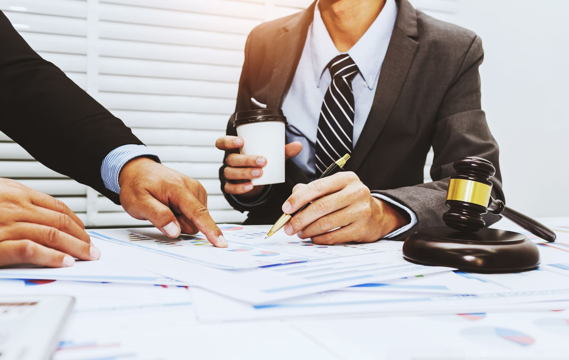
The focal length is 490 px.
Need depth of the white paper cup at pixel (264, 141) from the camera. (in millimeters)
624

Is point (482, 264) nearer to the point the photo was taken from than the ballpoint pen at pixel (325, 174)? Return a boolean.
True

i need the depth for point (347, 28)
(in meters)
0.876

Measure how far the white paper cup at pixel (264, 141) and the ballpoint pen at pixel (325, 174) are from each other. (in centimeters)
8.8

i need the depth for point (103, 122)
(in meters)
0.629

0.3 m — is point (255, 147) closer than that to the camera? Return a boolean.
False

